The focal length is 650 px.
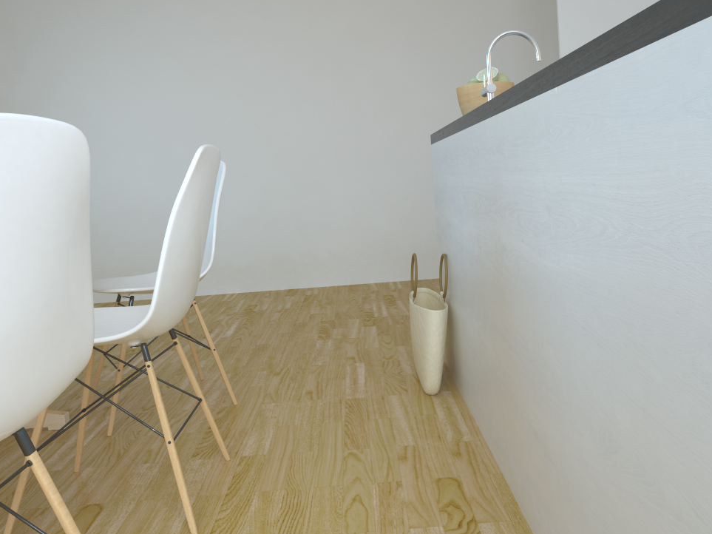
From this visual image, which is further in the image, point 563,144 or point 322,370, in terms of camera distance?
point 322,370

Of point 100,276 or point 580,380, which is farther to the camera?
point 100,276

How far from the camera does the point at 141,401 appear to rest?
256 centimetres

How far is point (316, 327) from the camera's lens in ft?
11.9

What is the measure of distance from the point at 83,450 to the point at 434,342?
1.18m

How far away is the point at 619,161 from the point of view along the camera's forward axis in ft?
2.66

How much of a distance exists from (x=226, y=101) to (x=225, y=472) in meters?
3.50

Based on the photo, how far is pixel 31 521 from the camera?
1.68 m

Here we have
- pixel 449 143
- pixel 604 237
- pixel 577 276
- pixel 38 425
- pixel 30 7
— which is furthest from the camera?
pixel 30 7

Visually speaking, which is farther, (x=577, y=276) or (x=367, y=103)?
(x=367, y=103)

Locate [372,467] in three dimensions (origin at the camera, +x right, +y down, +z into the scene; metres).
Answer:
(0.04, 0.55, 1.83)

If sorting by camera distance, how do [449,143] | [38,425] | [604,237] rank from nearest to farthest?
[604,237] < [38,425] < [449,143]

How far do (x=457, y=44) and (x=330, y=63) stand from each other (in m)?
0.96

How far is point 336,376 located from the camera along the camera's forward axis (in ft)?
8.84

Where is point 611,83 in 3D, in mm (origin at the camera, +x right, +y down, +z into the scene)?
(322, -231, 811)

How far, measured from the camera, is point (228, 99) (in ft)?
15.8

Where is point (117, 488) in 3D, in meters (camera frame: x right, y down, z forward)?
(-0.65, 0.60, 1.82)

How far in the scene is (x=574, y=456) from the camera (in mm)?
1104

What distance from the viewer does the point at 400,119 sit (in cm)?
483

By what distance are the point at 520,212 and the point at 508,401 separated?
0.51 metres

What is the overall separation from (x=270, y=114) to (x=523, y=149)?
3.81 metres

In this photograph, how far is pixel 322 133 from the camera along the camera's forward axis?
484cm

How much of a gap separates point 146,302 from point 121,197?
812 mm
